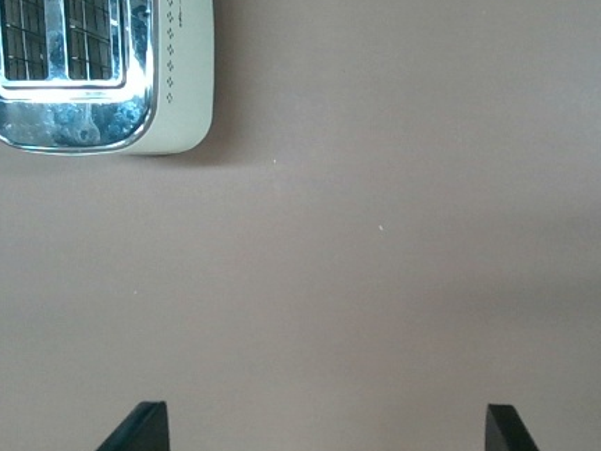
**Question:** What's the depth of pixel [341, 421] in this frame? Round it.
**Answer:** 64 cm

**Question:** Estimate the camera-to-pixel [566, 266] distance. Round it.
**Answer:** 58 cm

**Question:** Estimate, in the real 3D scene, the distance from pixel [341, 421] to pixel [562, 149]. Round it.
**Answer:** 40 cm

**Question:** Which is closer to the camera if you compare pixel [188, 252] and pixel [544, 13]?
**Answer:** Pixel [544, 13]

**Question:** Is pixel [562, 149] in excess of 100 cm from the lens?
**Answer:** Nope

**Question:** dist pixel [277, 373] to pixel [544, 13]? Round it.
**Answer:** 50 cm

